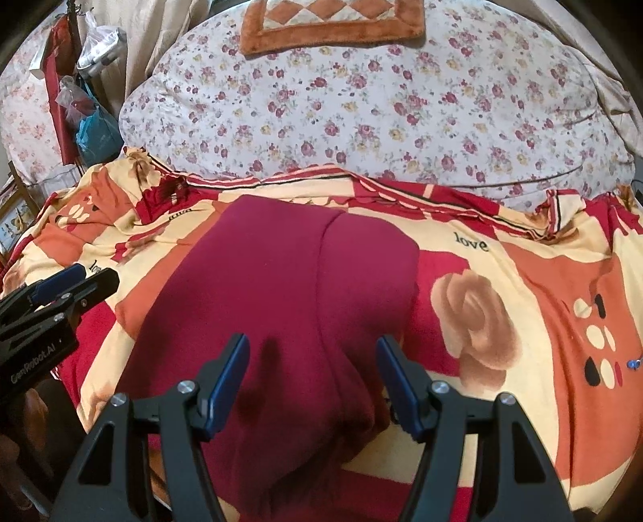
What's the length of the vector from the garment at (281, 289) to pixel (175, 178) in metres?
0.498 meters
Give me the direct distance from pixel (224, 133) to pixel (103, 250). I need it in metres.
0.364 meters
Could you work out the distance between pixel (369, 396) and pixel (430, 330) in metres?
0.108 meters
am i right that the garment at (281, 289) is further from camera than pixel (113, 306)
no
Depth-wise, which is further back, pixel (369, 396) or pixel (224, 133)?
pixel (224, 133)
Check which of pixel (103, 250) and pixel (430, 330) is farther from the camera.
pixel (103, 250)
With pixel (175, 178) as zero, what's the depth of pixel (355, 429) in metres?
-0.383 meters
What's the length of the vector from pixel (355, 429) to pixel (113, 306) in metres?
0.318 meters
